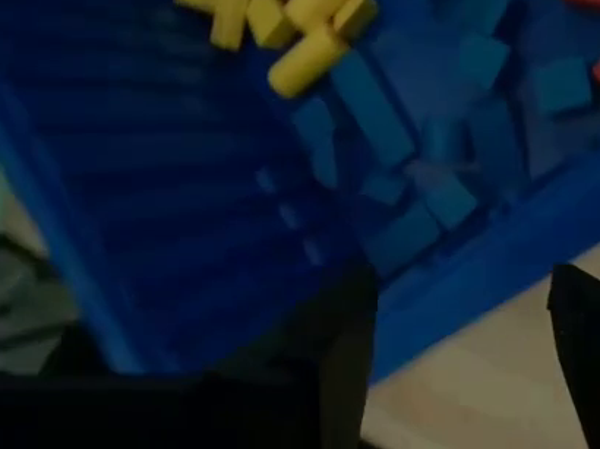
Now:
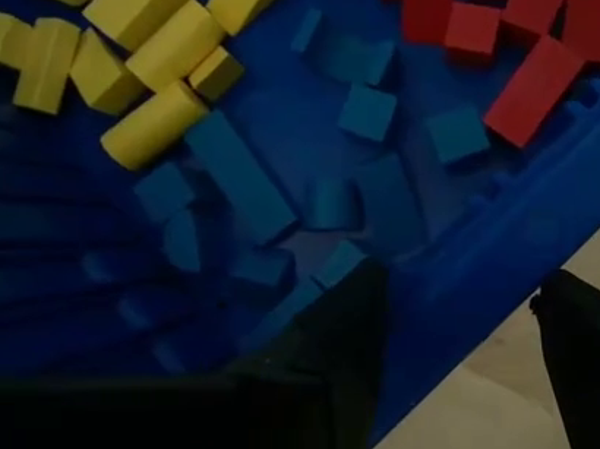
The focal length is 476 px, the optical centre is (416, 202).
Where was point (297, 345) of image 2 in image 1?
on the gripper
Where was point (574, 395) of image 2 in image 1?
on the gripper
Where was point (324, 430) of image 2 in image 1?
on the gripper
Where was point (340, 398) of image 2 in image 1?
on the gripper
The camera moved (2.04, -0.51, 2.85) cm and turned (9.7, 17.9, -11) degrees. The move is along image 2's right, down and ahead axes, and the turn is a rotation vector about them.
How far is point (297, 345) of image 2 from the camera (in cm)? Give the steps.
Same point in image 1: it moves with the camera, so can't triangulate
Depth ≈ 6.6 cm
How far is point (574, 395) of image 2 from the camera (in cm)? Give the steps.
Same point in image 1: it moves with the camera, so can't triangulate
Depth ≈ 8.3 cm
